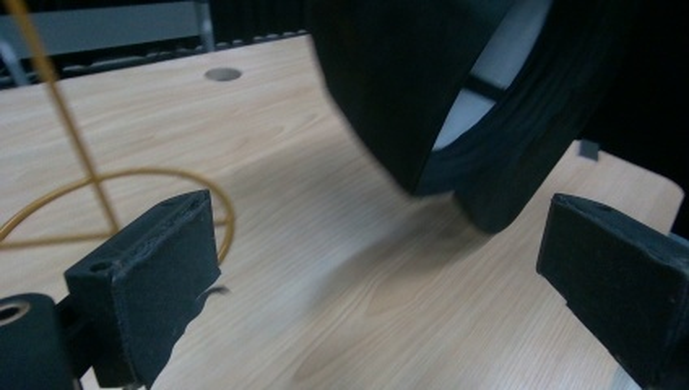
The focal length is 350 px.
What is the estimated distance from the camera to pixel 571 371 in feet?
0.679

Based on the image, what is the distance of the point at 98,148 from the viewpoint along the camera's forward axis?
1.094 ft

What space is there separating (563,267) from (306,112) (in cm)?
37.0

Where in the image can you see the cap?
[423, 90]

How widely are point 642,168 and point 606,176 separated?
0.194ft

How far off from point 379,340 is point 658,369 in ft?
0.530

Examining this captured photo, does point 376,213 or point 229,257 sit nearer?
point 229,257

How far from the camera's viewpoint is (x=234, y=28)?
2.178m

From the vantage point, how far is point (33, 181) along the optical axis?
290 millimetres

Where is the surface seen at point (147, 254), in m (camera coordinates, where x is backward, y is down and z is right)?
(-0.064, 0.011, -0.036)

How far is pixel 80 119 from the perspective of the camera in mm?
371

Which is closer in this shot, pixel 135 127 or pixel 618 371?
pixel 618 371

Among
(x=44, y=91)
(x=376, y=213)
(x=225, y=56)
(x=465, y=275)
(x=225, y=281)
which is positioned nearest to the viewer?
(x=225, y=281)

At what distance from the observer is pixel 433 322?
22.4cm

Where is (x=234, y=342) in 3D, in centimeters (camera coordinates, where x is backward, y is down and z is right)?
(-20.2, 8.5, -6.2)

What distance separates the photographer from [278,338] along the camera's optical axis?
20.6cm

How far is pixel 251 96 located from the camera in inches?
17.44

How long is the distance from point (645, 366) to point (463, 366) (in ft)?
0.502
